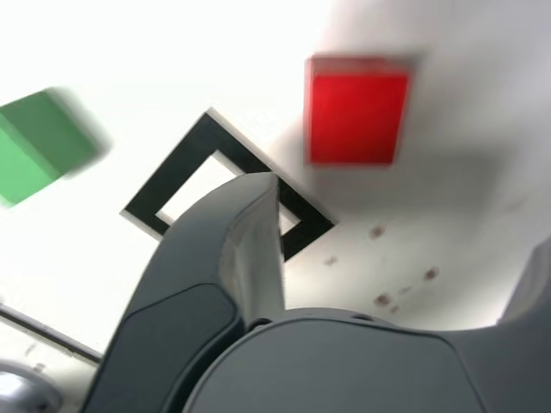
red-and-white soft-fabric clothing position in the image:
No red-and-white soft-fabric clothing visible.
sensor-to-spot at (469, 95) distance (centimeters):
17
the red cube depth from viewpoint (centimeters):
13
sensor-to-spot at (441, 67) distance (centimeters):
16
